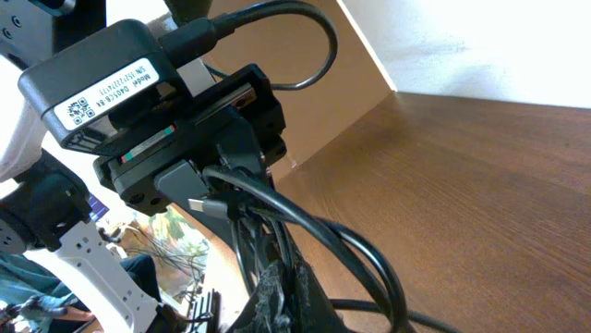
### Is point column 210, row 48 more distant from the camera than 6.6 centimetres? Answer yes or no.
Yes

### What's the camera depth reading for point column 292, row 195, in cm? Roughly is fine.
The z-distance from the camera to point column 292, row 195 is 88 centimetres.

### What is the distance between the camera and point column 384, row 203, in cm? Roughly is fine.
The camera's distance to point column 384, row 203 comes out to 58 centimetres.

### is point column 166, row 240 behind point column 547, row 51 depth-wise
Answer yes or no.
Yes

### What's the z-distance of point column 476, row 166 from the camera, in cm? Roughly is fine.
From where the picture was taken, point column 476, row 166 is about 50 centimetres away.

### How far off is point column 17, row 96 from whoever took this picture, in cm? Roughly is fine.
In camera coordinates, point column 17, row 96 has a depth of 23 centimetres.

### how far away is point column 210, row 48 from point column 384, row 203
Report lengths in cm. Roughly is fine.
distance from point column 384, row 203 to point column 210, row 48 is roughly 52 centimetres

